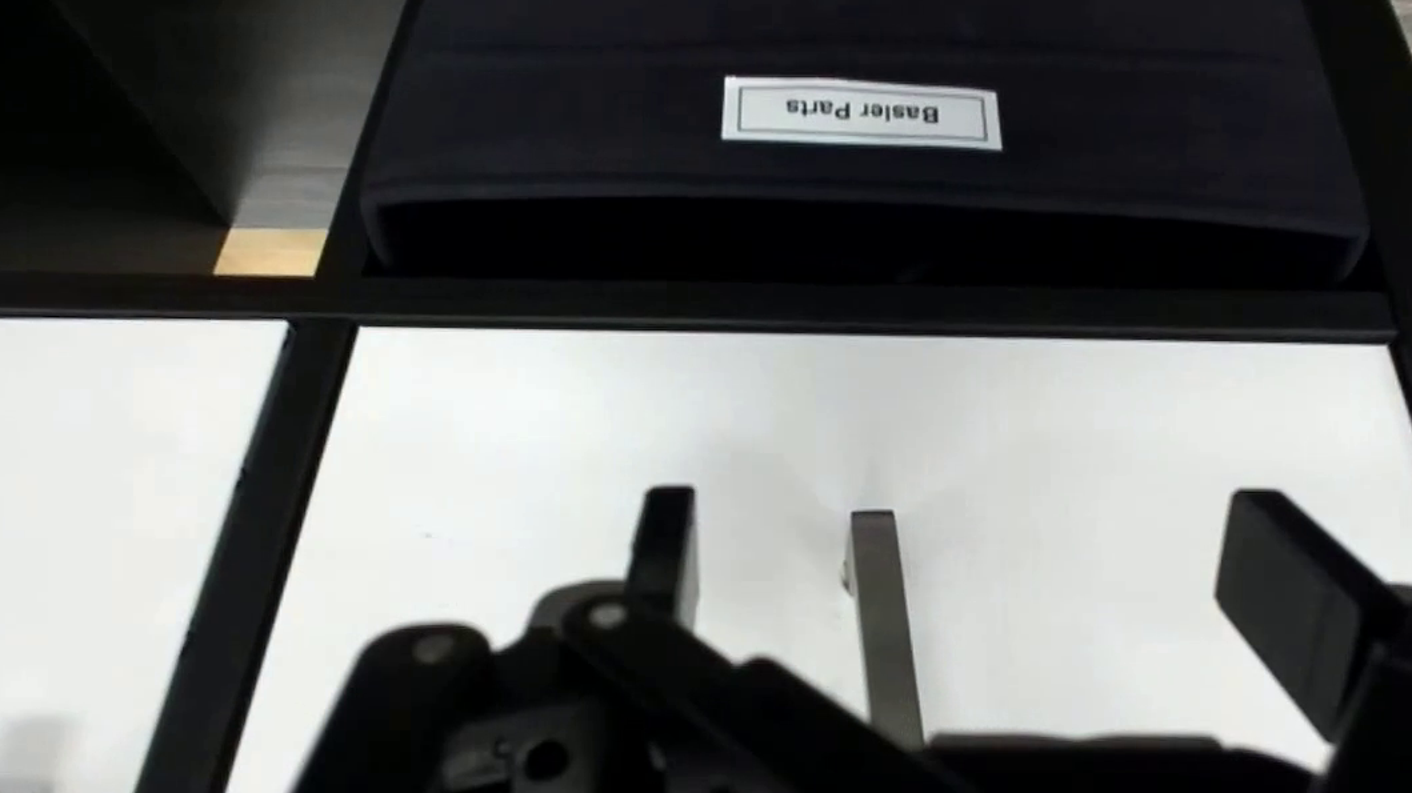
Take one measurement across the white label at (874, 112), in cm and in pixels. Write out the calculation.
Physical size ≈ 8.9 cm
Edges: (725, 108), (998, 117)
Apparent size = √((998 − 725)² + (117 − 108)²) = 273 px
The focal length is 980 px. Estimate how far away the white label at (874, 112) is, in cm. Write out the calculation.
Distance = focal length × physical size ÷ apparent size = 980 × 8.9 ÷ 273 = 31.9 cm
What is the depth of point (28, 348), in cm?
31.9
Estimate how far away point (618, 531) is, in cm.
28.5
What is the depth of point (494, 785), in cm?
10.9
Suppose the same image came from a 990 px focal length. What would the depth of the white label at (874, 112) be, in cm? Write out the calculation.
Distance = focal length × physical size ÷ apparent size = 990 × 8.9 ÷ 273 = 32.3 cm
